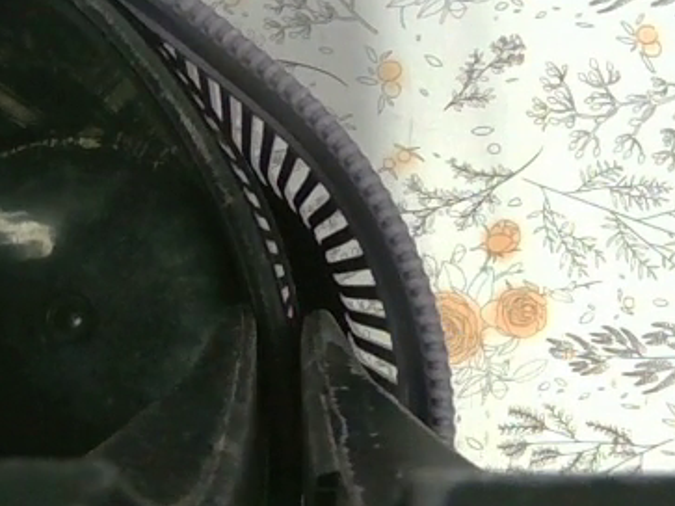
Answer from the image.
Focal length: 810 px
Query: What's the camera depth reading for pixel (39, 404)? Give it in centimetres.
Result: 20.2 centimeters
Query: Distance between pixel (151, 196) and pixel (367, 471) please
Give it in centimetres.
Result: 13.1 centimeters
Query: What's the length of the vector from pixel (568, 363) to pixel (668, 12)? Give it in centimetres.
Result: 19.4 centimeters
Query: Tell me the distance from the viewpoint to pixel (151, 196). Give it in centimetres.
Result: 19.2 centimeters
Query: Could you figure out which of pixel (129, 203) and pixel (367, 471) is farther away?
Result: Pixel (129, 203)
